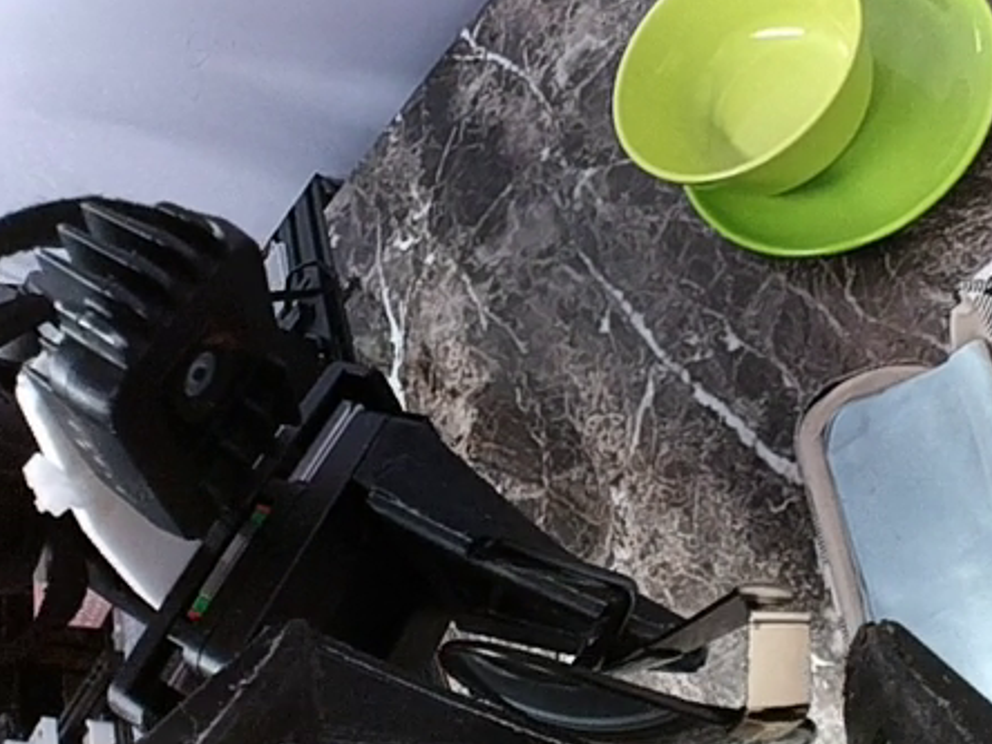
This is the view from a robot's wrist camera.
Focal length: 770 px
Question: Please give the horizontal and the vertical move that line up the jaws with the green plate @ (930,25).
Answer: 14.1 centimeters to the right, 6.2 centimeters up

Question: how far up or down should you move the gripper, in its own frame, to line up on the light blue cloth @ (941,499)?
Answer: 6.7 centimeters down

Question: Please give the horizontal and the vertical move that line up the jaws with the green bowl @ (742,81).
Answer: 7.0 centimeters to the right, 2.7 centimeters up

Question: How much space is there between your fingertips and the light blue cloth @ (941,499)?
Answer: 16.7 centimeters

